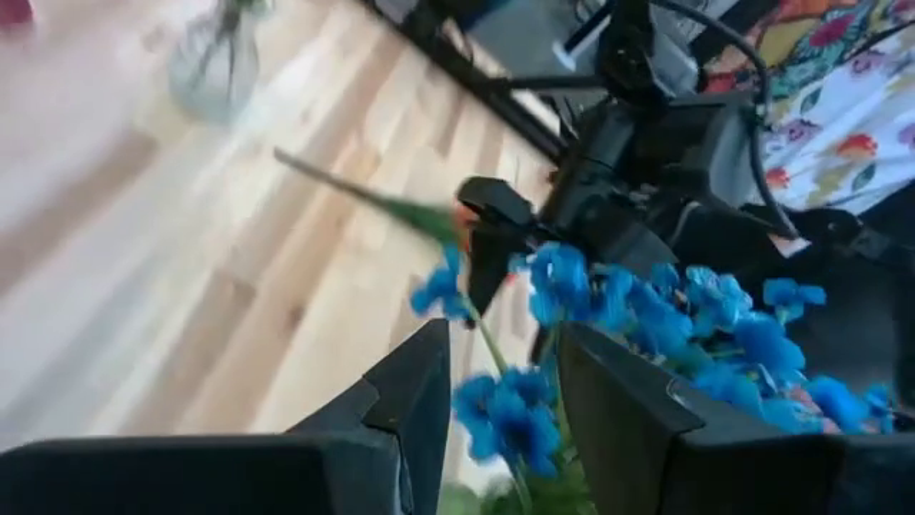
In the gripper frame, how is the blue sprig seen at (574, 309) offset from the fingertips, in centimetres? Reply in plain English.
Move 4.0 cm to the right, 3.5 cm down and 9.1 cm forward.
